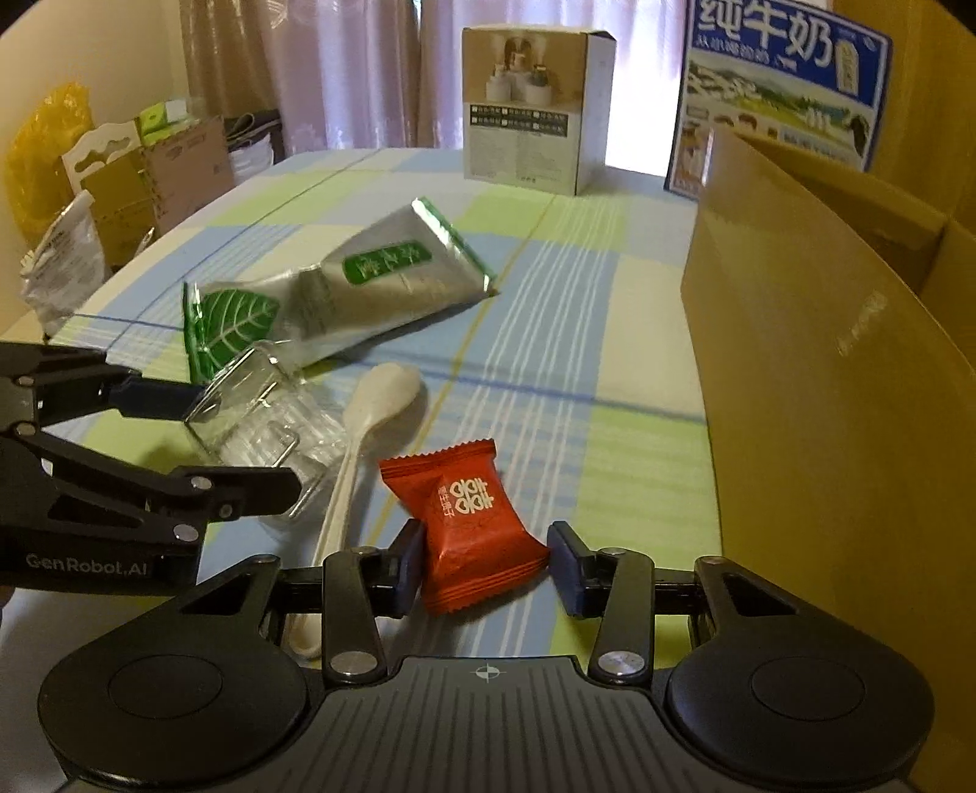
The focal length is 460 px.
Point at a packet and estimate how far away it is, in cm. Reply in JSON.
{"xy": [482, 552], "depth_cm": 13.0}
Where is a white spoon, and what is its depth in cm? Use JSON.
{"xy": [384, 392], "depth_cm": 20.6}
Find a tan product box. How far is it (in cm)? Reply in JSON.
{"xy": [537, 86], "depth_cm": 35.5}
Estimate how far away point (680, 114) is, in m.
0.387
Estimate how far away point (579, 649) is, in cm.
14.3
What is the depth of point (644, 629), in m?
0.066
